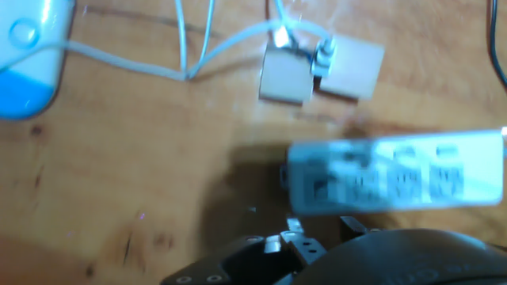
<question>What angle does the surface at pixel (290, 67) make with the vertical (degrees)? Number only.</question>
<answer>89</answer>
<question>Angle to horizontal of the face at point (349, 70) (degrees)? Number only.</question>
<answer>2</answer>
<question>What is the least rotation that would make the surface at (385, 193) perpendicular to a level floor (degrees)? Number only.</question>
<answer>87</answer>
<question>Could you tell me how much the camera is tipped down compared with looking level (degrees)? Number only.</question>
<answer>84</answer>
